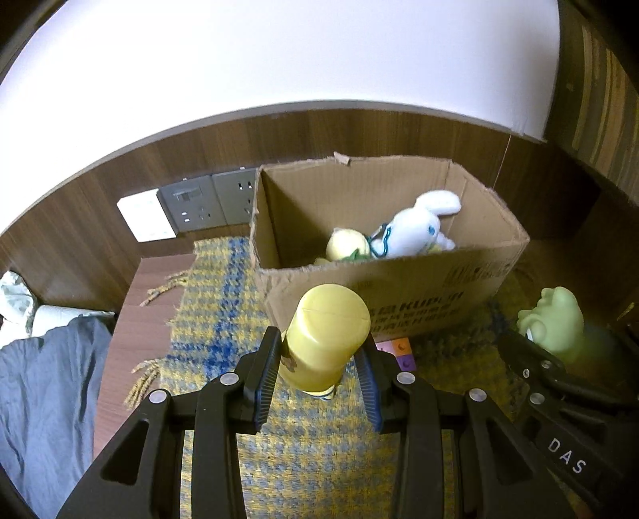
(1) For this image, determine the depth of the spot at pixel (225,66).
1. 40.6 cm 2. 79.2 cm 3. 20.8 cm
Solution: 3
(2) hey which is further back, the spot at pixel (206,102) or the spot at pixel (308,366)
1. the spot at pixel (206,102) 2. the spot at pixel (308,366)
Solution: 1
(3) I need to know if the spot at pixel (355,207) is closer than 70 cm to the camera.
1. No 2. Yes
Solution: 2
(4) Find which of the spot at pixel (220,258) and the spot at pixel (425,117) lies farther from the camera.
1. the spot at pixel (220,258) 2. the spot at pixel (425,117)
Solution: 1
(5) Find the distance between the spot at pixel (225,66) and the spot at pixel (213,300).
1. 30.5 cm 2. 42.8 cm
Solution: 1
